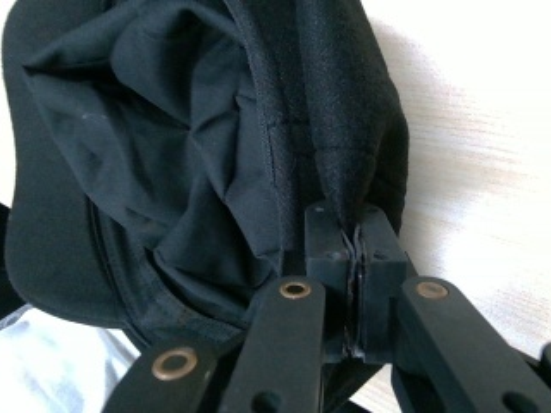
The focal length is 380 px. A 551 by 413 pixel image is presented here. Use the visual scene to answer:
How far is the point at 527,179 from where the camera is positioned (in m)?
0.144

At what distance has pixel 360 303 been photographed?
0.263 feet

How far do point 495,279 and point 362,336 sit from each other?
0.356ft

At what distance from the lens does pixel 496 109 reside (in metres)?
0.147

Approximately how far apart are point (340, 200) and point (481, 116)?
0.098 meters

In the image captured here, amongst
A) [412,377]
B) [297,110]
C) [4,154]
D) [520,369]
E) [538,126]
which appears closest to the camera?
[520,369]

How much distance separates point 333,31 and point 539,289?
137 millimetres

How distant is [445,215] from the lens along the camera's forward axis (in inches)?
6.53

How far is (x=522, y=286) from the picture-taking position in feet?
0.495

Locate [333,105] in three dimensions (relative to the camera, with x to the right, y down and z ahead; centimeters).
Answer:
(1.4, -2.5, 9.1)

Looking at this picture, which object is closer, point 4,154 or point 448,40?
point 448,40

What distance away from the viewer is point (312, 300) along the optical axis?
7.0cm

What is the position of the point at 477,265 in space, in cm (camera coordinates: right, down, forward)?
(9.1, 2.7, 16.1)

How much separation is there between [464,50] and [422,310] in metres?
0.133

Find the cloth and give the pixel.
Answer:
(202, 155)

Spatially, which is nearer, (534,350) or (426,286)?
(426,286)

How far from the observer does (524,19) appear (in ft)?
0.450

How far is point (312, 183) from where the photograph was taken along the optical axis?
0.354 feet
